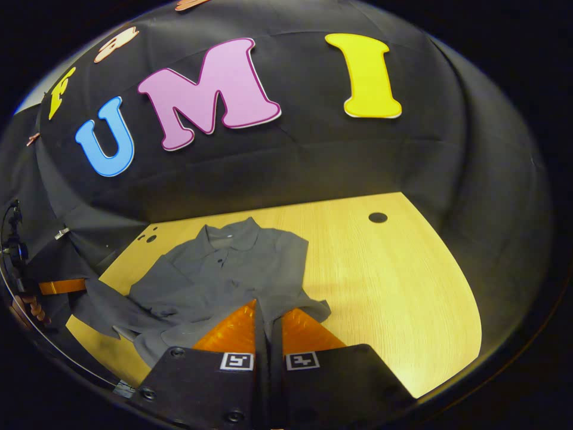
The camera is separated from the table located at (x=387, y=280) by 11.7 inches.
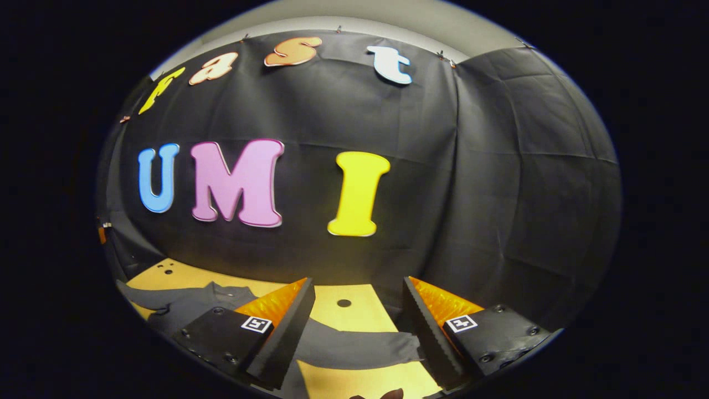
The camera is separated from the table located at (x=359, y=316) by 18.4 inches.
